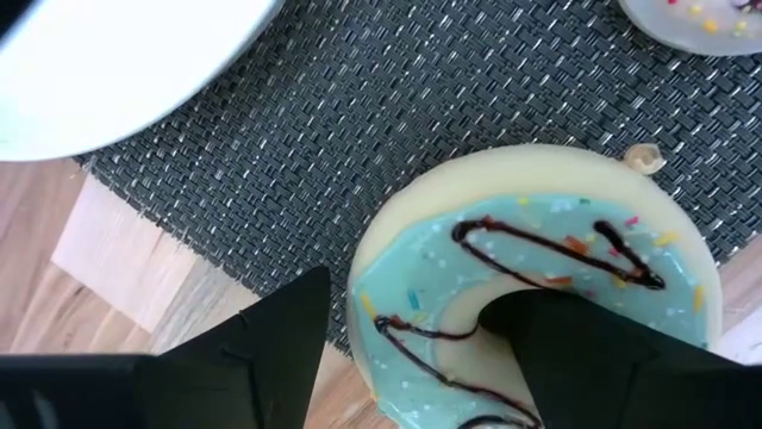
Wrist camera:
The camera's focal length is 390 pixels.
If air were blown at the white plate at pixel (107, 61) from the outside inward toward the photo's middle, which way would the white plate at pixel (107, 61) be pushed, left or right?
right
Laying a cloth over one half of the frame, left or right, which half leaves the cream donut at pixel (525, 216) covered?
right
